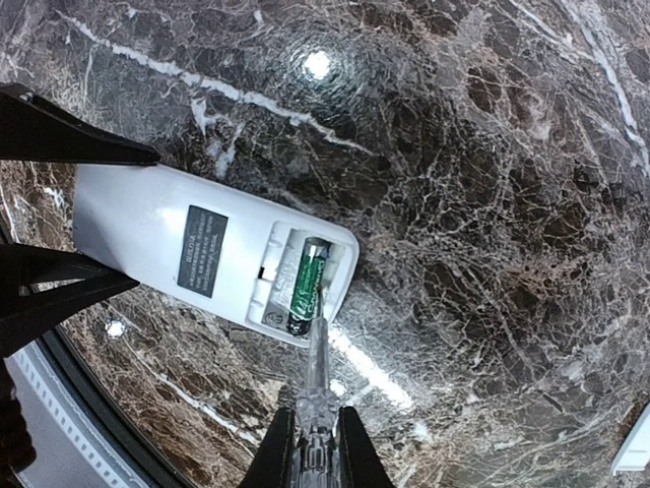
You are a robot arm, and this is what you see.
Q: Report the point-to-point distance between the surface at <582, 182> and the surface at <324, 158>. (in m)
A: Somewhere around 0.112 m.
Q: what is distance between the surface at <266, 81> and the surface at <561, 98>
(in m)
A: The distance is about 0.130 m.
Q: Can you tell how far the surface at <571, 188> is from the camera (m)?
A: I'd say 0.116 m.
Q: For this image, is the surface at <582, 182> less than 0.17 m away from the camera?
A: yes
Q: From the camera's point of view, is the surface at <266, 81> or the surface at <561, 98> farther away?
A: The surface at <266, 81>.
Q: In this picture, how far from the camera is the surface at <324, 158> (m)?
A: Depth: 0.144 m.
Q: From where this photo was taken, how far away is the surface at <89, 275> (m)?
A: Its depth is about 0.144 m.
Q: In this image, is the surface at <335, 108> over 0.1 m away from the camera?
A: yes
